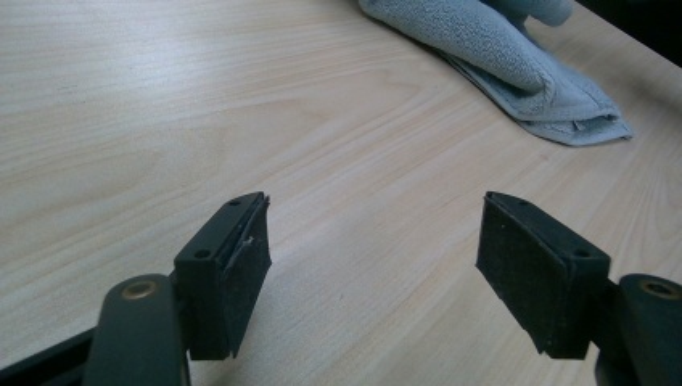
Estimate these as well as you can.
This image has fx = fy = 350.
Question: Which one is deeper in the image, the towel @ (515, 73) or the spot at pixel (335, 336)?
Answer: The towel @ (515, 73) sits farther back.

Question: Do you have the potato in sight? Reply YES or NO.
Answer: NO

